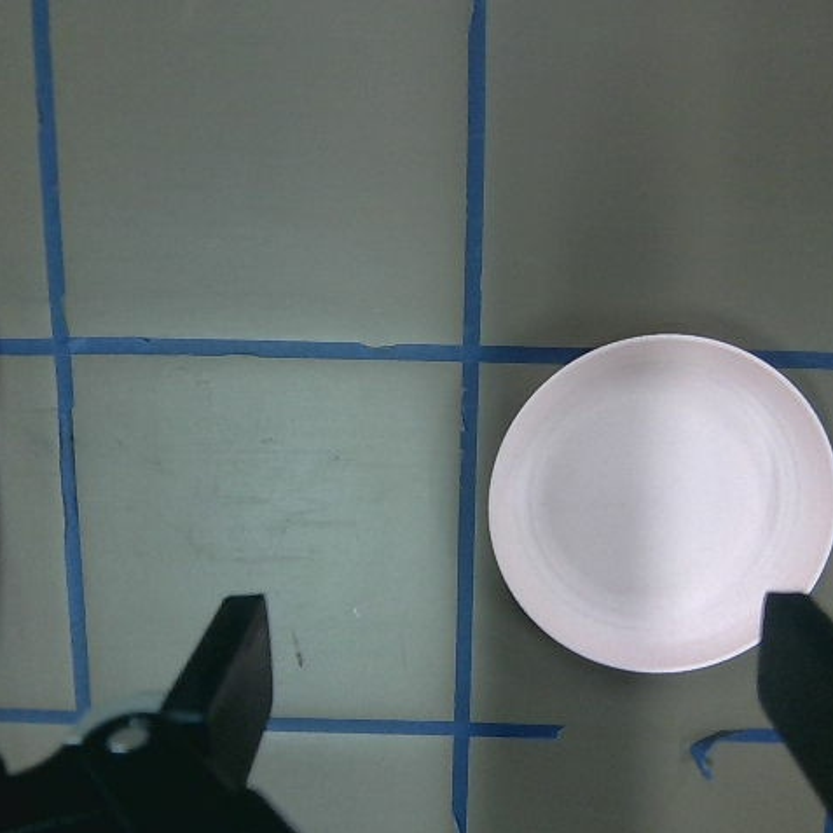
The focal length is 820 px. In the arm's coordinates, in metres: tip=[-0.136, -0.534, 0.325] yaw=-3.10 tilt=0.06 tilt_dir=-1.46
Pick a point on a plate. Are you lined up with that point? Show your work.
Plate: pixel (664, 503)
Going straight down, the gripper lands at: (489, 400)
Error right in the picture ≈ 0.101 m
Error up in the picture ≈ -0.063 m
Picture right, in the arm's axes = (cos(yaw), sin(yaw)) = (cos(-3.10), sin(-3.10)) = (-0.999, -0.042)
Picture up, in the arm's axes = (-sin(yaw), cos(yaw)) = (0.042, -0.999)
Move = error right × picture right + error up × picture up = 0.101 × (-0.999, -0.042) + (-0.063) × (0.042, -0.999) = (-0.104, 0.059) m
New position = tip + move = (-0.136, -0.534) + (-0.104, 0.059) = (-0.240, -0.475) m
Length of the move = √((-0.104)² + 0.059²) = 0.120 m
Lined up (within 0.02 m)? 0.120 ≥ 0.02, so no
